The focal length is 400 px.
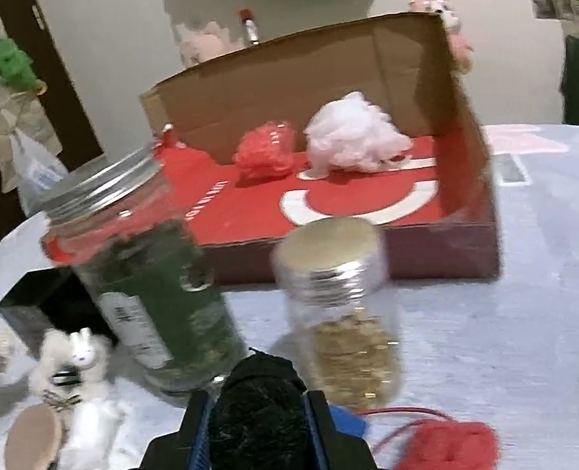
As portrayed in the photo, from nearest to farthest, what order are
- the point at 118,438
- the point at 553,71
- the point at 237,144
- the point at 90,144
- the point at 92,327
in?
the point at 118,438, the point at 92,327, the point at 237,144, the point at 553,71, the point at 90,144

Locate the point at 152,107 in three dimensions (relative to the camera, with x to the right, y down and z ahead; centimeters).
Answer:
(-16.9, -16.8, 47.5)

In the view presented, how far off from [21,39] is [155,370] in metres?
1.69

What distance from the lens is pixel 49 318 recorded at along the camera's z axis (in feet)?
0.68

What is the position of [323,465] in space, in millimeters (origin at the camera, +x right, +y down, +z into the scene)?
(9, 51, 78)

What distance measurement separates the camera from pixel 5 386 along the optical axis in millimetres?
245

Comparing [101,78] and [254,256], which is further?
[101,78]

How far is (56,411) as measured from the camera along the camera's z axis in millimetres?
185

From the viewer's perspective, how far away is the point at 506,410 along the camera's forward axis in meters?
0.14

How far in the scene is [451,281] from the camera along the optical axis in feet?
0.71

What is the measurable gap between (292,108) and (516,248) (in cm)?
30.6

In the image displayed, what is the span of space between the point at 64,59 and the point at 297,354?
177.2 cm

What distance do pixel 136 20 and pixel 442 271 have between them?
1502 mm

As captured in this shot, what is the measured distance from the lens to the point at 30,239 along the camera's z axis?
0.54 metres

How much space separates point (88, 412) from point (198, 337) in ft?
0.25

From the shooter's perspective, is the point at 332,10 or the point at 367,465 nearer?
the point at 367,465

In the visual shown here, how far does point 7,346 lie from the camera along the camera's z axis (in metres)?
0.20

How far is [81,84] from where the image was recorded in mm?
1491

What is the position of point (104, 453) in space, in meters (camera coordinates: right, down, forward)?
(-0.093, 0.108, 0.164)

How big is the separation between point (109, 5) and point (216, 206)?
1.37 m

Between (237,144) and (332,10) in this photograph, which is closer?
(237,144)

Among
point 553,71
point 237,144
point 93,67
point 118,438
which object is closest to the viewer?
point 118,438

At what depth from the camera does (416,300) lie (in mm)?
212
